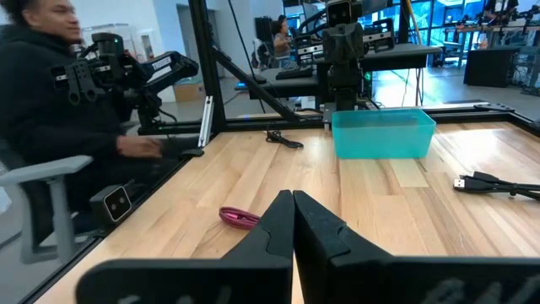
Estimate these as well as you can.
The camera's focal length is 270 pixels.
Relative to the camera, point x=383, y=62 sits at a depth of 39.9 inches.
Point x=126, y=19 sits 163.7 inches from the camera.
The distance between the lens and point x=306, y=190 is 17.9 inches.
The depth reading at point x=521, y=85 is 159.9 inches.
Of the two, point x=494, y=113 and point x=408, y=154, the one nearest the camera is point x=408, y=154.
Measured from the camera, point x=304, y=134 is 27.9 inches away.
